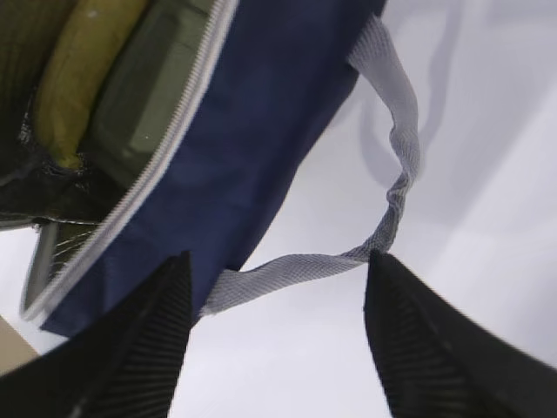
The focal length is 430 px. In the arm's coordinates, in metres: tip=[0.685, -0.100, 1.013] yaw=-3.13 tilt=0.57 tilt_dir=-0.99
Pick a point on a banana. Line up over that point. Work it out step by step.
Banana: pixel (83, 78)
Spot straight below the gripper: (361, 238)
Gap right in the image: about -0.163 m
Gap up in the image: about 0.106 m
Image right, in the arm's axes = (cos(yaw), sin(yaw)) = (cos(-3.13), sin(-3.13)) = (-1.000, -0.012)
Image up, in the arm's axes = (-sin(yaw), cos(yaw)) = (0.012, -1.000)
Move = gap right * image right + gap up * image up = -0.163 * (-1.000, -0.012) + 0.106 * (0.012, -1.000) = (0.164, -0.104) m
Goal = tip + move = (0.685, -0.100) + (0.164, -0.104) = (0.849, -0.204) m
Distance to move = sqrt(0.164^2 + (-0.104)^2) = 0.194 m
Lined up to begin with (within 0.02 m)? 0.194 >= 0.02, so no
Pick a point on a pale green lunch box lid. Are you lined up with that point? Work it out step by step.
Pale green lunch box lid: pixel (144, 104)
Spot straight below the gripper: (361, 238)
Gap right in the image: about -0.137 m
Gap up in the image: about 0.094 m
Image right, in the arm's axes = (cos(yaw), sin(yaw)) = (cos(-3.13), sin(-3.13)) = (-1.000, -0.012)
Image up, in the arm's axes = (-sin(yaw), cos(yaw)) = (0.012, -1.000)
Move = gap right * image right + gap up * image up = -0.137 * (-1.000, -0.012) + 0.094 * (0.012, -1.000) = (0.138, -0.092) m
Goal = tip + move = (0.685, -0.100) + (0.138, -0.092) = (0.823, -0.192) m
Distance to move = sqrt(0.138^2 + (-0.092)^2) = 0.166 m
Lined up (within 0.02 m)? 0.166 >= 0.02, so no
